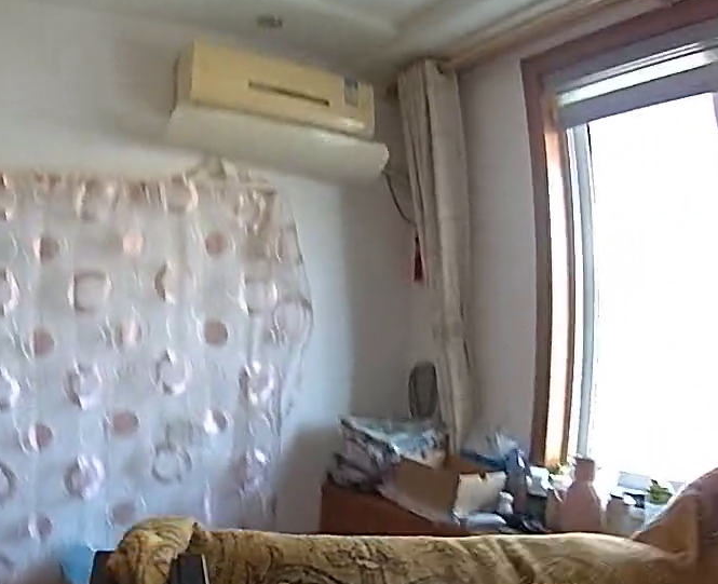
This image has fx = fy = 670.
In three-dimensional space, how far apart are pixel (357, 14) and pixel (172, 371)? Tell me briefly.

Approximately 147 cm.

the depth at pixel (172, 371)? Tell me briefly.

Around 215 cm.

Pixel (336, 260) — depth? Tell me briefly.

Estimated at 257 cm.

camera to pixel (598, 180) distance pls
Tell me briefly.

Roughly 220 cm from the viewpoint.

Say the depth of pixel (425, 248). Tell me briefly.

250 cm or so.

